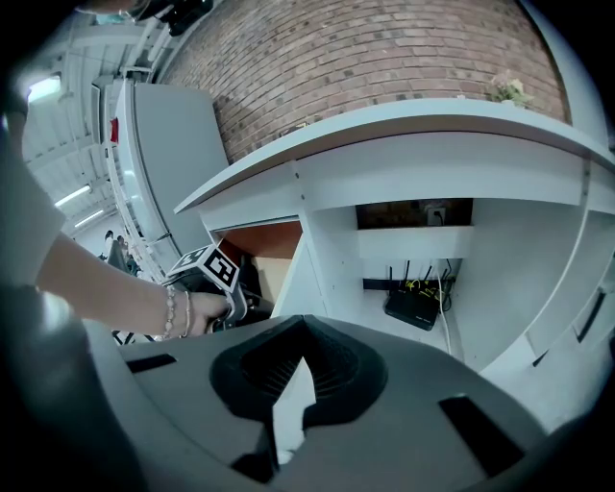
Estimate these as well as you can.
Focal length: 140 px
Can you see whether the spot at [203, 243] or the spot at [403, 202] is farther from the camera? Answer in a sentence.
I think the spot at [203, 243].
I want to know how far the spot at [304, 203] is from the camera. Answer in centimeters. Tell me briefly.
Looks like 20.8cm.
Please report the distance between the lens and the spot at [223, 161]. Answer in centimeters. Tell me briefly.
Approximately 75.5cm.
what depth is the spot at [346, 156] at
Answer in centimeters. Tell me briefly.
About 15.4cm from the camera.
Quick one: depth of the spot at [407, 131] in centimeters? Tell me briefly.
10.4cm or so.
